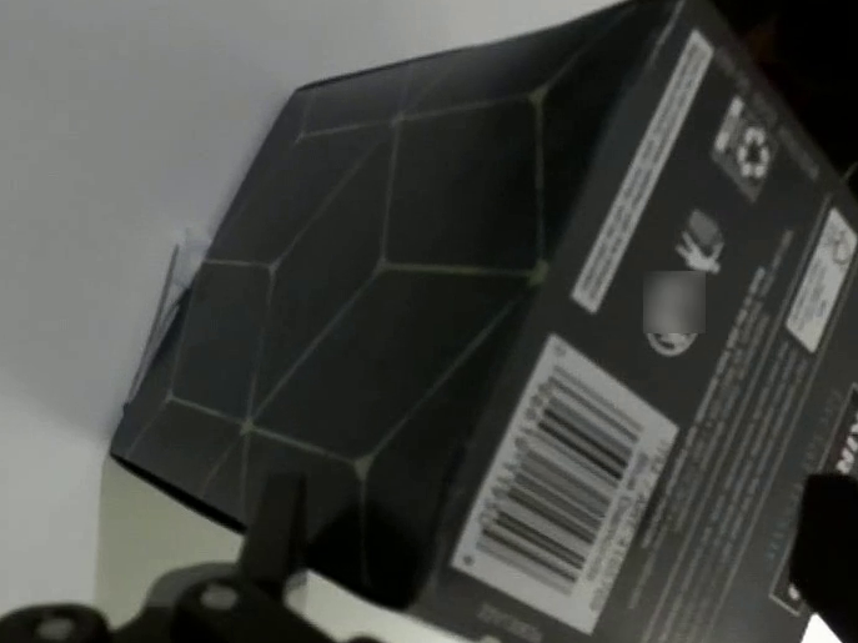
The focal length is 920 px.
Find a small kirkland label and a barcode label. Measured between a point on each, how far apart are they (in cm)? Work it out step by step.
Small kirkland label: at (637, 186), depth: about 15.5 cm
Barcode label: at (582, 455), depth: about 15.9 cm
Offset across the image: about 4.6 cm
Depth offset = 15.9 - 15.5 = 0.4 cm
Total distance = sqrt(offset across the image^2 + depth offset^2) = sqrt(4.6^2 + 0.4^2) = 4.6 cm
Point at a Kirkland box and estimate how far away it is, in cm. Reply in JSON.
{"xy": [553, 307], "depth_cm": 14.9}
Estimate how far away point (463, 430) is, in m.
0.146
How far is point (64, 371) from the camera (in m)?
0.232
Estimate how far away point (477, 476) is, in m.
0.147
